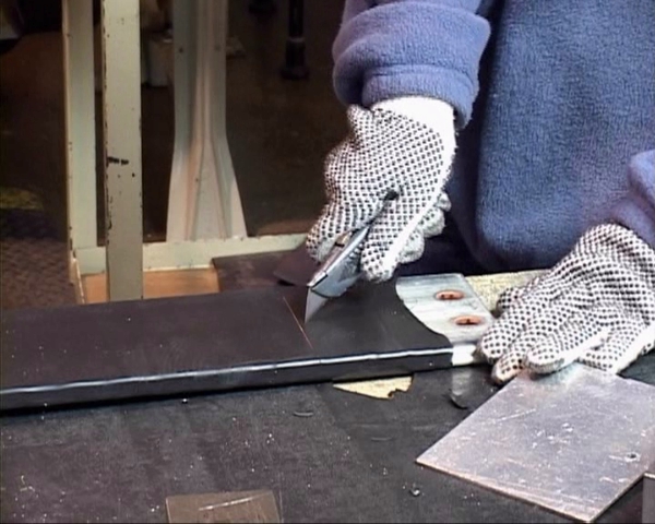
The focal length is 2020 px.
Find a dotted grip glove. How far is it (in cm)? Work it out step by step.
Pixel: (382, 173)
Edges: (362, 273), (424, 100)
Size in the image = √((424 - 362)² + (273 - 100)²) = 184 px
Real size ≈ 15.7 cm
Depth = focal length × real size / size in the image = 2020 × 15.7 / 184 = 172.4 cm
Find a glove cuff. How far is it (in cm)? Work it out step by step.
Pixel: (423, 111)
Edges: (374, 104), (454, 120)
Size in the image = √((454 - 374)² + (120 - 104)²) = 82 px
Real size ≈ 7.1 cm
Depth = focal length × real size / size in the image = 2020 × 7.1 / 82 = 174.9 cm
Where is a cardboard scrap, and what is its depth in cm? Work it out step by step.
Pixel: (377, 386)
Edges: (334, 386), (411, 384)
Size in the image = √((411 - 334)² + (386 - 384)²) = 77 px
Real size ≈ 6.2 cm
Depth = focal length × real size / size in the image = 2020 × 6.2 / 77 = 162.6 cm
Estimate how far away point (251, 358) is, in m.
1.624
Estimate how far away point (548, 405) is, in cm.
159.6
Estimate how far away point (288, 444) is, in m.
1.541
